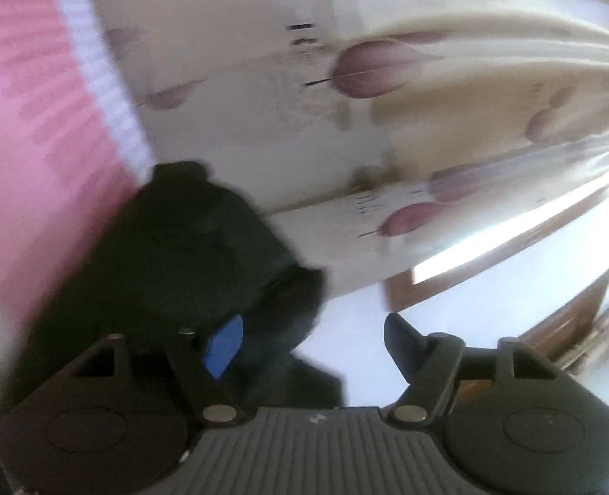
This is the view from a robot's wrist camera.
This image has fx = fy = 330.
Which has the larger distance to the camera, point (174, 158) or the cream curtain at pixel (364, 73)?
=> point (174, 158)
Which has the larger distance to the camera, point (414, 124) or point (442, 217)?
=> point (442, 217)
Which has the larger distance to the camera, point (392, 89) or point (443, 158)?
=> point (443, 158)
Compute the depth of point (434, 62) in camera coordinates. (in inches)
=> 15.8
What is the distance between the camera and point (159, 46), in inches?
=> 15.3
